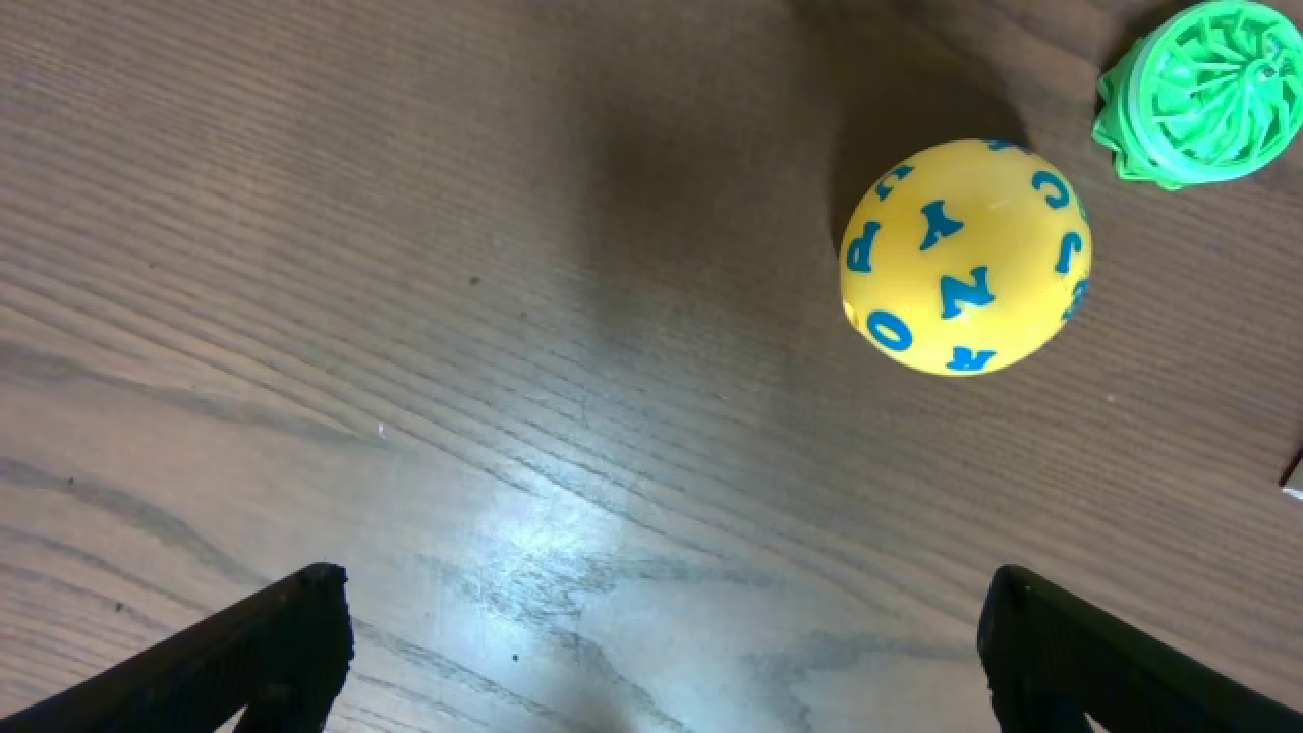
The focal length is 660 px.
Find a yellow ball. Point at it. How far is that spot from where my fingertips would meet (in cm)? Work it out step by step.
Where the fingertips would meet: pixel (649, 602), depth ≈ 9.5 cm
Yellow ball: pixel (966, 243), depth ≈ 16.2 cm
Forward = object depth - fingertip depth = 16.2 - 9.5 = 6.7 cm
Right of the fingertips ≈ 7.7 cm
Down from the fingertips ≈ -6.5 cm
Straight-line distance = √(forward² + right² + down²) = √(6.7² + 7.7² + (-6.5)²) = 12.1 cm
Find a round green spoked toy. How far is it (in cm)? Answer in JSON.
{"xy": [1202, 90], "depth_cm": 19.2}
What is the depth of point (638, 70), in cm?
21.8
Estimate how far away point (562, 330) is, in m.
0.228
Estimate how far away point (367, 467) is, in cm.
23.4
